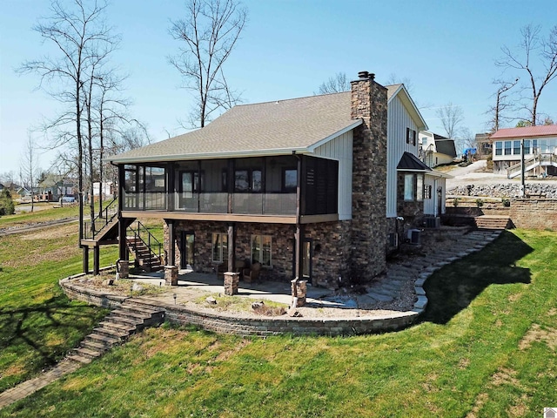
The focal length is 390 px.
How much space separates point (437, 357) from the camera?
8.84 m

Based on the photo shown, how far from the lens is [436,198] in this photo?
70.4 feet

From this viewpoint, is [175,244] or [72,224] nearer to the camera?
[175,244]

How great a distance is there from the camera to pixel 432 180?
20.8 meters

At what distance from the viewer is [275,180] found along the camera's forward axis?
13.5 m

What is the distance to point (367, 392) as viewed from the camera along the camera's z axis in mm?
7922

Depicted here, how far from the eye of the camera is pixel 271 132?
46.0 ft

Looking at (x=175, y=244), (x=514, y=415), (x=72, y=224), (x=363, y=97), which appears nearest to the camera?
(x=514, y=415)

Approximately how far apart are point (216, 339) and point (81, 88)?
17.8m

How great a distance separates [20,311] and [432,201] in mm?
19255

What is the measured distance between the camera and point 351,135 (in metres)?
14.0

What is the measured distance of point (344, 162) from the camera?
542 inches

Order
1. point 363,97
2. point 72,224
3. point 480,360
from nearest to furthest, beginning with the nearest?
1. point 480,360
2. point 363,97
3. point 72,224

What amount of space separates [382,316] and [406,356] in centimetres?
167

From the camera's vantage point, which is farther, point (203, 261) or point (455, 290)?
point (203, 261)

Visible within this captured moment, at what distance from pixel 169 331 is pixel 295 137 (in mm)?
6994

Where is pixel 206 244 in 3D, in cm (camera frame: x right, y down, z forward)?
(-294, 144, 1602)

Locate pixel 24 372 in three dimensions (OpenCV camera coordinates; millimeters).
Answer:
(-6952, 4471, 10734)

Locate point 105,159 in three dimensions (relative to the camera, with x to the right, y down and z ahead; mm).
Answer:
(-6680, -1901, 15148)

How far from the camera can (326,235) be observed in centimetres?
1345

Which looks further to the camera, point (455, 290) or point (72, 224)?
point (72, 224)

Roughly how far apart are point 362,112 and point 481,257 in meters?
7.66

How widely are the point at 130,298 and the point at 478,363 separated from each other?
33.4 feet
